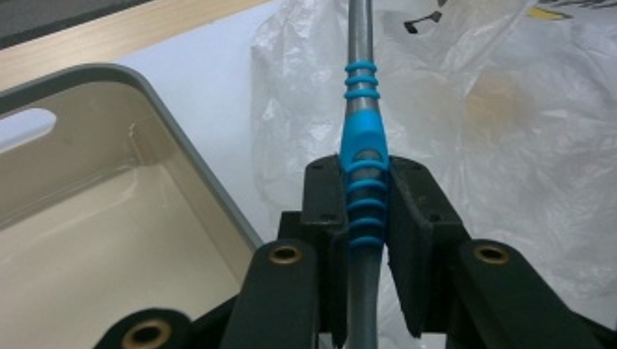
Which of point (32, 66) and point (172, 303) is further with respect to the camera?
point (32, 66)

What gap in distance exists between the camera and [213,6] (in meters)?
0.456

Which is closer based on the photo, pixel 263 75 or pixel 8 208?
pixel 8 208

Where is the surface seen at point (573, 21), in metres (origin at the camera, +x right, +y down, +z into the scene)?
(0.270, -0.156, 0.391)

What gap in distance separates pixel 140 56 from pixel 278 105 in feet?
0.496

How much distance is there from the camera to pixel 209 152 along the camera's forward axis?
32.1cm

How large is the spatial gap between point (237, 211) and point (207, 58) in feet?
0.763

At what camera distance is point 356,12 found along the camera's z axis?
0.132 metres

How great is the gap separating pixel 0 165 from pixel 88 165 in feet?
0.161

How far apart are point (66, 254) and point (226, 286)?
0.352ft

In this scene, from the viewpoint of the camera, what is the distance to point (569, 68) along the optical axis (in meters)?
0.365

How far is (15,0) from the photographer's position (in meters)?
1.517

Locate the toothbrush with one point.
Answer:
(362, 125)

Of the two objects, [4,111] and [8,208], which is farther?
[8,208]

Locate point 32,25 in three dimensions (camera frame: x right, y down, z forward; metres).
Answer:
(-0.973, -0.528, 1.448)

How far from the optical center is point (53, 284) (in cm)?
26.0

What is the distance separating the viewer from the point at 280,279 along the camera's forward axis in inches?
2.54

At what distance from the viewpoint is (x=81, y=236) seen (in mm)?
278
